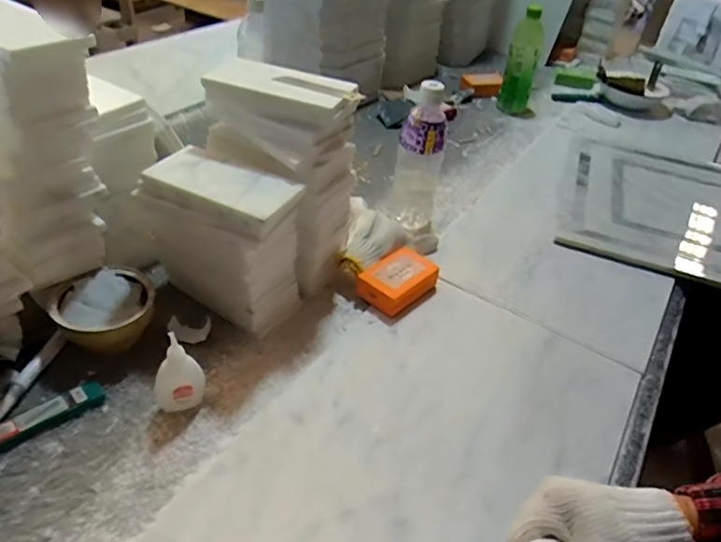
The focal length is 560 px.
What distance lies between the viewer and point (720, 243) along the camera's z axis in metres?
0.82

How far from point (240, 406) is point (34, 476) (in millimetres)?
183

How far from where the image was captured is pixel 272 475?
0.48m

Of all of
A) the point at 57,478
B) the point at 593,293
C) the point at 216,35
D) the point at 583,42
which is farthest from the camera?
the point at 583,42

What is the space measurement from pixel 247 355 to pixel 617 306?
47.1 cm

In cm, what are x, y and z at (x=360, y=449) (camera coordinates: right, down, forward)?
(0.0, 16.5, 51.9)

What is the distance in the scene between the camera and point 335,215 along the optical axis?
65.9 cm

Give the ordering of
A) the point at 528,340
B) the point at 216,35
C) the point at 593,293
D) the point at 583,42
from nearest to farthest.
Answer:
the point at 528,340, the point at 593,293, the point at 216,35, the point at 583,42

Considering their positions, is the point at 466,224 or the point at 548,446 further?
the point at 466,224

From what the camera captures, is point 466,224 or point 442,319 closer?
point 442,319

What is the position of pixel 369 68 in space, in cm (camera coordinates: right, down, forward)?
(1.9, -44.1, 121.8)

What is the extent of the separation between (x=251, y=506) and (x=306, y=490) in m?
0.05

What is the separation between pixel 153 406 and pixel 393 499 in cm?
24.8

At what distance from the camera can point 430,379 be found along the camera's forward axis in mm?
581

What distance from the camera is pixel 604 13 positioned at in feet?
5.68

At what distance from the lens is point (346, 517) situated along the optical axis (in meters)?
0.47

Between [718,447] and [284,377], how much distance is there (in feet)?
4.57

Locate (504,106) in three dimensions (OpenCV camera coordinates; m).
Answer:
(0.347, -0.397, 1.343)

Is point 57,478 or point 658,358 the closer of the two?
point 57,478

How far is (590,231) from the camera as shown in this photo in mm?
823

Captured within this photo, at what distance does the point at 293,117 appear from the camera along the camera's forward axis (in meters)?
0.58

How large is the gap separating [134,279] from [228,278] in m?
0.12

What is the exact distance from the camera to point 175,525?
1.470ft
